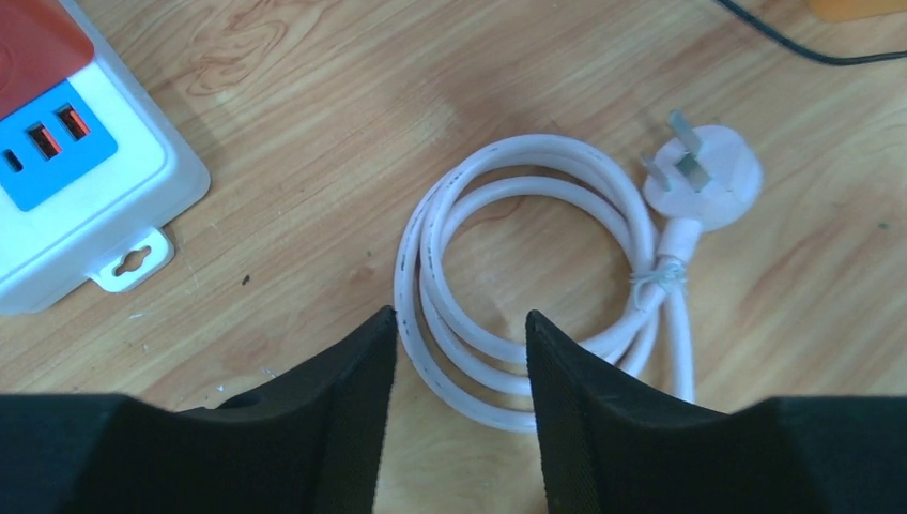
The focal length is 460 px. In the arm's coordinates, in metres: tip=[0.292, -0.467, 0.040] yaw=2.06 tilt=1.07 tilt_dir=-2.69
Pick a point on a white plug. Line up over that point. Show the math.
White plug: pixel (704, 182)
Spot straight below the gripper: (457, 321)
Offset right in the picture ≈ 0.080 m
Offset up in the picture ≈ 0.047 m
Picture right, in the arm's axes = (cos(yaw), sin(yaw)) = (cos(2.06), sin(2.06)) = (-0.470, 0.883)
Picture up, in the arm's axes = (-sin(yaw), cos(yaw)) = (-0.883, -0.470)
Move = offset right × picture right + offset up × picture up = 0.080 × (-0.470, 0.883) + 0.047 × (-0.883, -0.470) = (-0.079, 0.049) m
New position = tip + move = (0.292, -0.467) + (-0.079, 0.049) = (0.213, -0.418) m
Distance to move = √((-0.079)² + 0.049²) = 0.093 m
Already lined up (within 0.02 m)? 0.093 ≥ 0.02, so no
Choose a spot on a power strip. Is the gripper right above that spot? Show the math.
Power strip: pixel (102, 170)
Spot straight below the gripper: (457, 321)
Offset right in the picture ≈ -0.113 m
Offset up in the picture ≈ 0.042 m
Picture right, in the arm's axes = (cos(yaw), sin(yaw)) = (cos(2.06), sin(2.06)) = (-0.470, 0.883)
Picture up, in the arm's axes = (-sin(yaw), cos(yaw)) = (-0.883, -0.470)
Move = offset right × picture right + offset up × picture up = -0.113 × (-0.470, 0.883) + 0.042 × (-0.883, -0.470) = (0.016, -0.120) m
New position = tip + move = (0.292, -0.467) + (0.016, -0.120) = (0.308, -0.587) m
Distance to move = √(0.016² + (-0.120)²) = 0.121 m
Lined up (within 0.02 m)? 0.121 ≥ 0.02, so no
